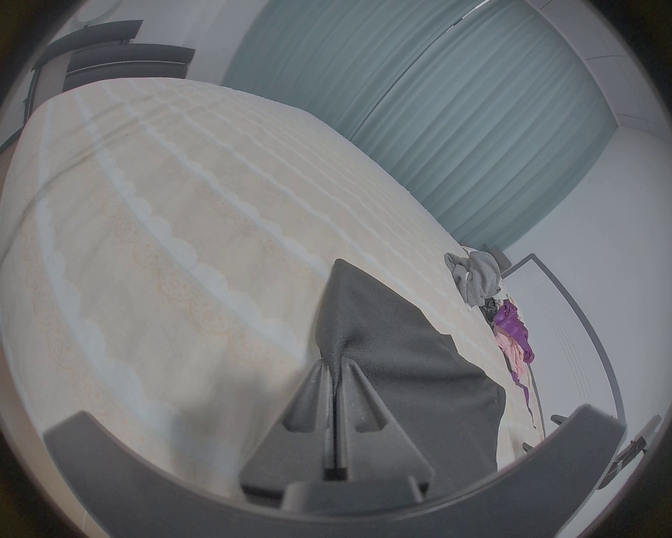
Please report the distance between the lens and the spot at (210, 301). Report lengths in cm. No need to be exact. 9
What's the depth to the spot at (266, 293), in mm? 121
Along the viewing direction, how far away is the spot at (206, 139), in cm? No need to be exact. 18
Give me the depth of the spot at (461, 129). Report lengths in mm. 983
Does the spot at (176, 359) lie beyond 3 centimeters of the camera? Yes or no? Yes.
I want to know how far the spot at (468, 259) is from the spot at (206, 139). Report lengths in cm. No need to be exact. 69
